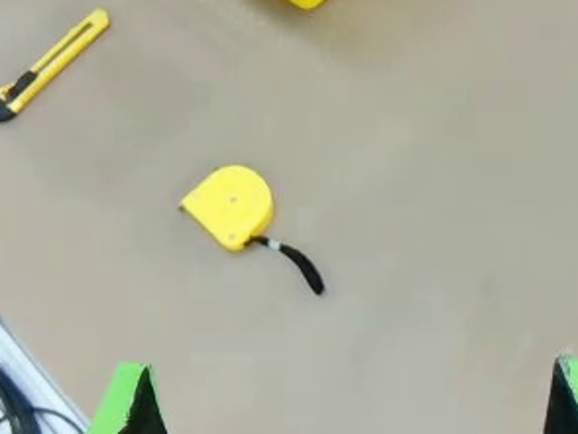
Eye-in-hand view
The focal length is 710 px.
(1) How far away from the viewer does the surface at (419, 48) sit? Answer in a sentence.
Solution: That's 0.597m.
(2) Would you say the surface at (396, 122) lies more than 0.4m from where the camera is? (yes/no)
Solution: Yes.
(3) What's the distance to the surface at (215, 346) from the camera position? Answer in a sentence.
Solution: I'd say 0.525m.
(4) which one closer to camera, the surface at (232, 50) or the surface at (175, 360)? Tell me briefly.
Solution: Should be the surface at (175, 360).
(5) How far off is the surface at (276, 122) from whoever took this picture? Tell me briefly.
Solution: Somewhere near 0.586m.
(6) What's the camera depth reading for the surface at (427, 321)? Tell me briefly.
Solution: Roughly 0.512m from the viewpoint.
